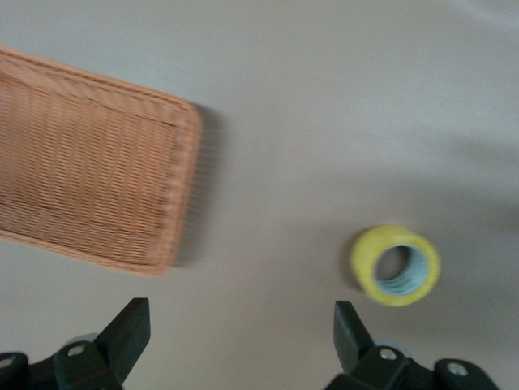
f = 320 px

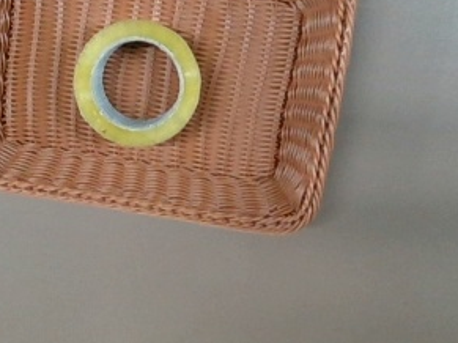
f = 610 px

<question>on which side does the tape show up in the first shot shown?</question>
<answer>right</answer>
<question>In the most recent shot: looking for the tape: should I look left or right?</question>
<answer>left</answer>
